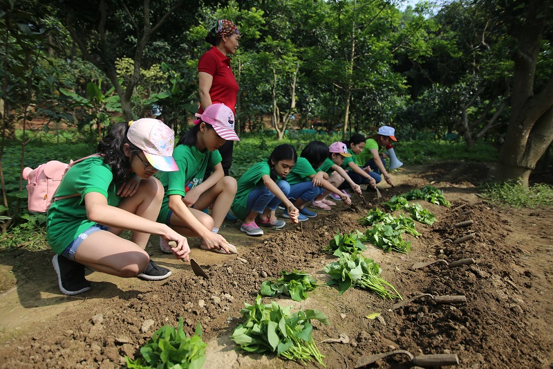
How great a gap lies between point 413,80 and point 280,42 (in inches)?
484

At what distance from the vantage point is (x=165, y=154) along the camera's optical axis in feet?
7.02

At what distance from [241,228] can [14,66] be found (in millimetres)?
2540

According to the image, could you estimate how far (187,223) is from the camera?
7.93 feet

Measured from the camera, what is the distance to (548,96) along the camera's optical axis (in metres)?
4.93

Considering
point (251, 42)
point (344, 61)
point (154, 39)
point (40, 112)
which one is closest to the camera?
point (40, 112)

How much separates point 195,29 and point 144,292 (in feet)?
30.4

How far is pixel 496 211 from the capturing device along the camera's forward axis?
4.71 meters

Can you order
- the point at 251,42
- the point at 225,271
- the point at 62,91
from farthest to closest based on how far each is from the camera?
the point at 251,42
the point at 62,91
the point at 225,271

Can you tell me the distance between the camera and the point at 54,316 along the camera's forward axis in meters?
2.09

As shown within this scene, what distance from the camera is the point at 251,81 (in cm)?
1227

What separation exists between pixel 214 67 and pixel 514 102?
191 inches

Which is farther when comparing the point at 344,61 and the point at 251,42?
the point at 251,42

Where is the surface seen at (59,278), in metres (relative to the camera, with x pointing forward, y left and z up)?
(2.29, 1.44, -0.62)

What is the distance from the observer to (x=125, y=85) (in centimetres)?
1116

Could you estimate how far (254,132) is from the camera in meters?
15.0

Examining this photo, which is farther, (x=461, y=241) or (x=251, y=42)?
(x=251, y=42)

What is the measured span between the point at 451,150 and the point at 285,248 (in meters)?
10.2

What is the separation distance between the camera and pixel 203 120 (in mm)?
2848

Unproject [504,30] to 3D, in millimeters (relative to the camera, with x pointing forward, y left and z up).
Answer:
(6164, -4081, 2750)

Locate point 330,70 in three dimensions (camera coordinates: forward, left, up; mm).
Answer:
(7945, -1253, 2634)

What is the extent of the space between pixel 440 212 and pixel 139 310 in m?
4.02

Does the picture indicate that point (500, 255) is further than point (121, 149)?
Yes
